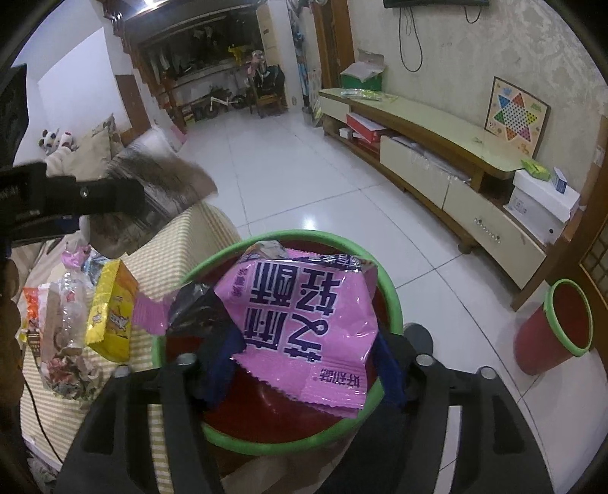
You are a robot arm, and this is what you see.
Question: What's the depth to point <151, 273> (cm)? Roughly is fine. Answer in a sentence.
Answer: Point <151, 273> lies at roughly 31 centimetres from the camera.

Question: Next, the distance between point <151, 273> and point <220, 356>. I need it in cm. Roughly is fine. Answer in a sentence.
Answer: The vector from point <151, 273> to point <220, 356> has a length of 31 centimetres.

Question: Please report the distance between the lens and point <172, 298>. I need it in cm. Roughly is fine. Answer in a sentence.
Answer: The depth of point <172, 298> is 11 centimetres.

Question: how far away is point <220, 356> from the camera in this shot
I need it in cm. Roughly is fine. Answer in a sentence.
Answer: Point <220, 356> lies at roughly 7 centimetres from the camera.

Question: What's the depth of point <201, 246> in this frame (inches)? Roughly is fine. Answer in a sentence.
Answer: Relative to the camera, point <201, 246> sits at a depth of 16 inches.

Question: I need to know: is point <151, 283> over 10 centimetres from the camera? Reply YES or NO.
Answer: YES.

